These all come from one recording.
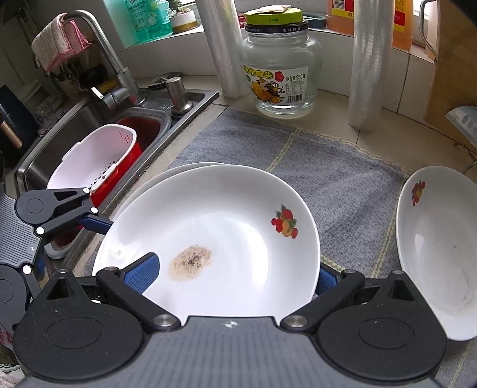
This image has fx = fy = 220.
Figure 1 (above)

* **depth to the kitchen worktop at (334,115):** 27.5 cm
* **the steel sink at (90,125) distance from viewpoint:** 65.0 cm
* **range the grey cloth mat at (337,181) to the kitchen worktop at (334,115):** 12.6 cm
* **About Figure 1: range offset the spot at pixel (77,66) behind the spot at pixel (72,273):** 48.3 cm
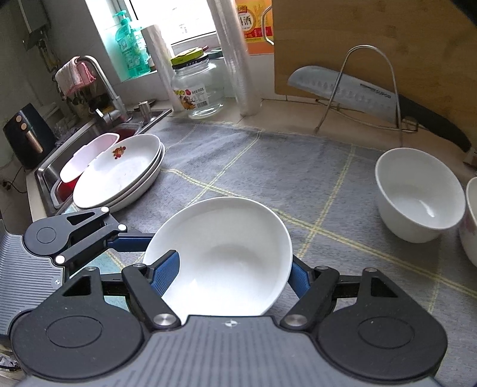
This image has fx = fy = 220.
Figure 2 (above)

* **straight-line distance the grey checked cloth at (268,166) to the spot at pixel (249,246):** 16.6 cm
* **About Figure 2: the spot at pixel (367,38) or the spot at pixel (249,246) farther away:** The spot at pixel (367,38)
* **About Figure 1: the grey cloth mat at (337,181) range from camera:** 21.2 cm
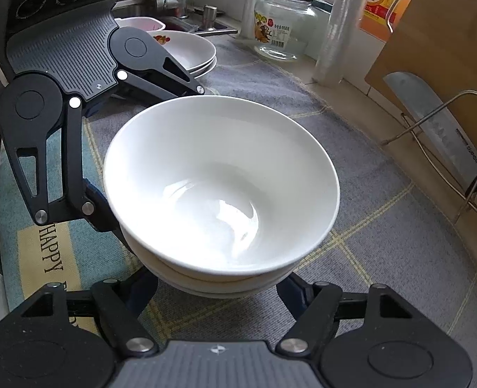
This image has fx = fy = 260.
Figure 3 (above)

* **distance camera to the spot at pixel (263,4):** 37.0 cm
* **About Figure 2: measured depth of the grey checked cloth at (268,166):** 29.7 cm
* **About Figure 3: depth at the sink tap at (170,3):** 53.3 cm
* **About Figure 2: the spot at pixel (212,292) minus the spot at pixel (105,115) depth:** -43.9 cm
